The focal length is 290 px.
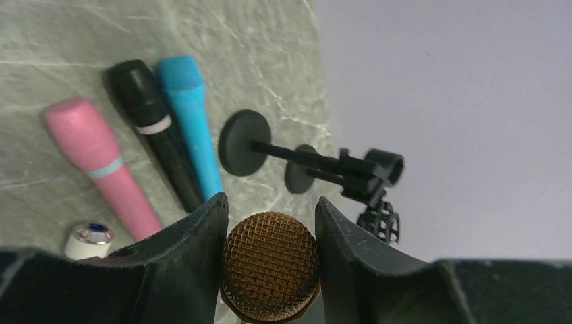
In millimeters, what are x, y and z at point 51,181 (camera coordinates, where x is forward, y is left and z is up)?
(280, 227, -17)

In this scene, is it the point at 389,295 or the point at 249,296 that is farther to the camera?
the point at 249,296

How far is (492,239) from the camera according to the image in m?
0.629

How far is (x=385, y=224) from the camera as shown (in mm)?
502

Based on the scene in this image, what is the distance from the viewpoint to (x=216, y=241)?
0.113 metres

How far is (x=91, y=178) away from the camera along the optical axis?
0.284 meters

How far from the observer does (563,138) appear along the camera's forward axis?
0.452 m

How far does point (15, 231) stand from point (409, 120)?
608mm

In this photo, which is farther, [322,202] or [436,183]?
[436,183]

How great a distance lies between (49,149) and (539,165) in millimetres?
695

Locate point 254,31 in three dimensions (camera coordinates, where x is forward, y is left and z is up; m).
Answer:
(0.446, 0.047, 0.204)

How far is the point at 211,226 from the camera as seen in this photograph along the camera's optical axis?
10.5 cm

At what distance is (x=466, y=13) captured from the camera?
0.431m

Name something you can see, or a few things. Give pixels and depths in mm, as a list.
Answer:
- gold microphone (272,266): 118 mm

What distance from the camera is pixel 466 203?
2.021 ft

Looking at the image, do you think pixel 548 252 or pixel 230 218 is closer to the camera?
pixel 230 218

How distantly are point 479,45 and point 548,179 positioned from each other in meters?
0.267

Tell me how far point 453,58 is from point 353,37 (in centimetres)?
17.9
